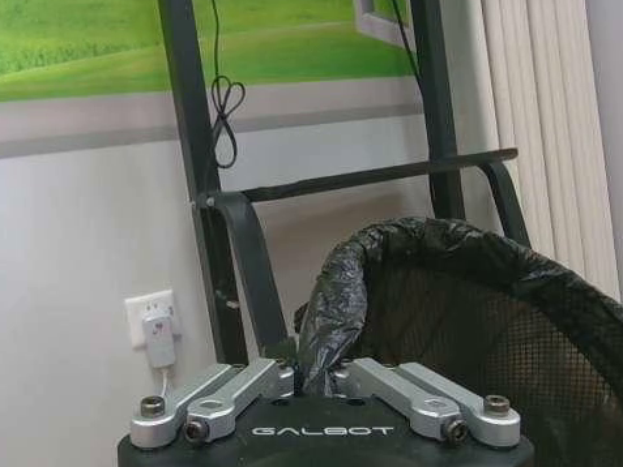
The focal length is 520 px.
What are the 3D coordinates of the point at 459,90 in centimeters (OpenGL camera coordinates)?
(31.5, 30.7, -112.2)

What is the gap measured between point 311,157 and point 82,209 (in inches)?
17.48

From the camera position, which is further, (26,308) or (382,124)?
(382,124)

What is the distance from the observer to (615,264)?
1283 millimetres

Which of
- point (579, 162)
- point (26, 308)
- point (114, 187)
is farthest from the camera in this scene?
point (579, 162)

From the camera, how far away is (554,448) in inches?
11.25

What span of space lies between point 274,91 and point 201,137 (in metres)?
0.270

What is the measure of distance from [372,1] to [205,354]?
80.0 cm

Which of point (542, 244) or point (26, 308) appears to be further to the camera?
point (542, 244)

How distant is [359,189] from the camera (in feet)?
3.564

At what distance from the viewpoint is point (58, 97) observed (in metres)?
0.794

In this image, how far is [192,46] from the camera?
75.8 centimetres

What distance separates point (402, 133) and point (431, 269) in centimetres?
90.6

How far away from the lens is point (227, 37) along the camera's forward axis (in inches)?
36.88

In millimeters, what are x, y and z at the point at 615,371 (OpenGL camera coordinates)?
(164, -74, -286)

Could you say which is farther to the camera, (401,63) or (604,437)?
(401,63)

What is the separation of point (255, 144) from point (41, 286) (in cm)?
44.8

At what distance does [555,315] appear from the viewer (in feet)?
0.972

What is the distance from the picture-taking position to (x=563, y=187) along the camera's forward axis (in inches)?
46.63

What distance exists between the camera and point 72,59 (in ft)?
2.638

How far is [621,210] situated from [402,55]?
654mm

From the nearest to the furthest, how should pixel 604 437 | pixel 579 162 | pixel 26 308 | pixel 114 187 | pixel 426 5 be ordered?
pixel 604 437 < pixel 26 308 < pixel 114 187 < pixel 426 5 < pixel 579 162

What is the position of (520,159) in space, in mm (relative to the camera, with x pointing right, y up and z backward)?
(439, 156, -1111)
